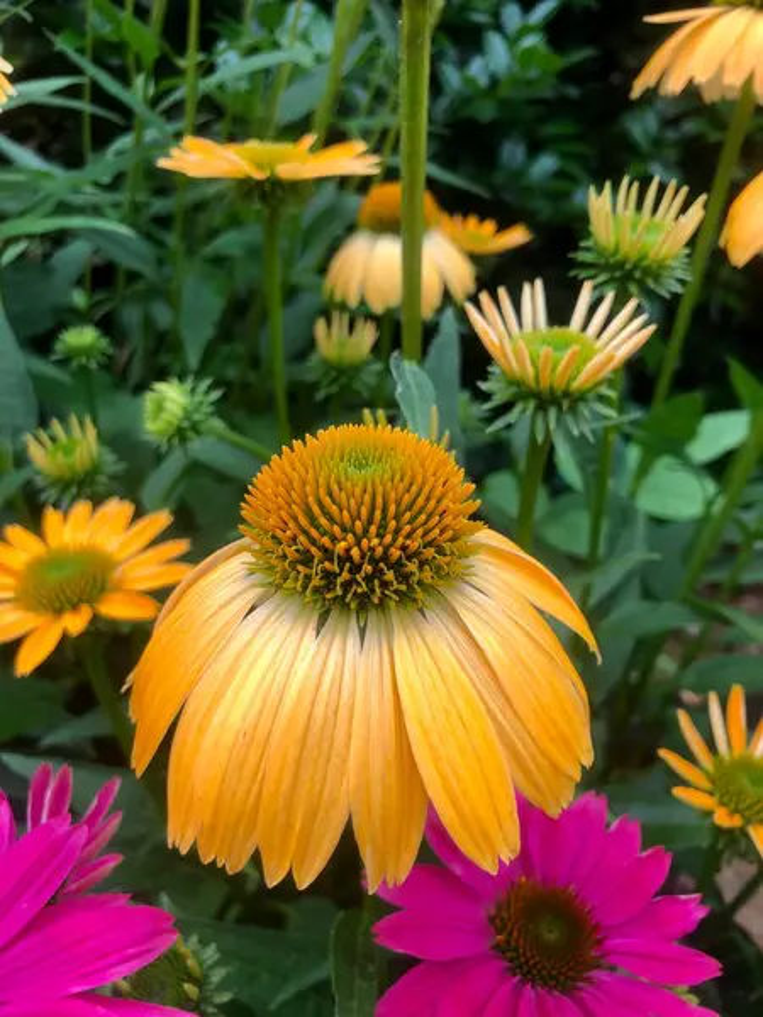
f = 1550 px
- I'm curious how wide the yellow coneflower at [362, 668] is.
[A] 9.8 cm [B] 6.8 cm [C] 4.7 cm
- [B] 6.8 cm
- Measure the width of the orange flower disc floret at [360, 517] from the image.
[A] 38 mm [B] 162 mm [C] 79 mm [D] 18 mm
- [A] 38 mm
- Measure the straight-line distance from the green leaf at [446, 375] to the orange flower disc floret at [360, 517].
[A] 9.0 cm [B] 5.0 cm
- [A] 9.0 cm
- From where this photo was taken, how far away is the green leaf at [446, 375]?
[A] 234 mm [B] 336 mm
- [B] 336 mm
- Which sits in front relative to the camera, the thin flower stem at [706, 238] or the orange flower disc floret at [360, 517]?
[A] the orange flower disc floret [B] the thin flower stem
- [A] the orange flower disc floret
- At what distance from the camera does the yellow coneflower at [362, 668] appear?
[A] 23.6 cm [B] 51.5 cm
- [A] 23.6 cm
